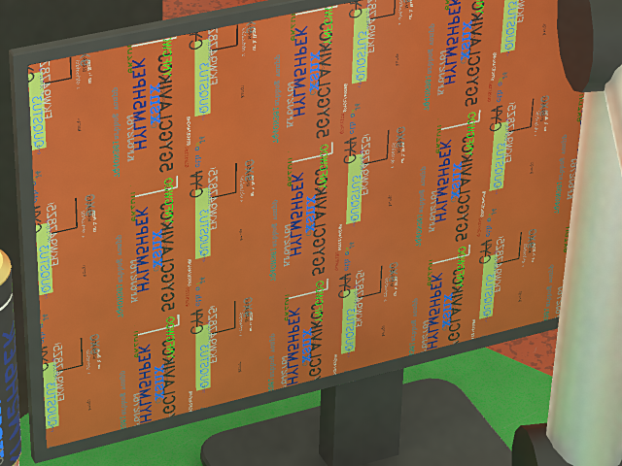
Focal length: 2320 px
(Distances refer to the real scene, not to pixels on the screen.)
distance between the spot at (x=348, y=401) and the spot at (x=502, y=413): 0.17 m.
the spot at (x=80, y=151) z distance from camera: 1.47 m.
3D dist the spot at (x=434, y=333) to the spot at (x=196, y=354): 0.19 m.
the spot at (x=80, y=151) to the spot at (x=537, y=338) straight line: 1.93 m.
the spot at (x=434, y=333) range from camera: 1.68 m.
